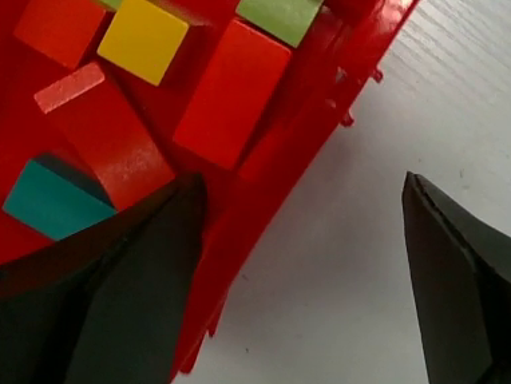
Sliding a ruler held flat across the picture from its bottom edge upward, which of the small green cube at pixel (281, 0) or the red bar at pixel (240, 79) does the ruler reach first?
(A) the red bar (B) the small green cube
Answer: (A) the red bar
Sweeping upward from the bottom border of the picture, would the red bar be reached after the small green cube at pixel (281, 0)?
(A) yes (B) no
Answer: (B) no
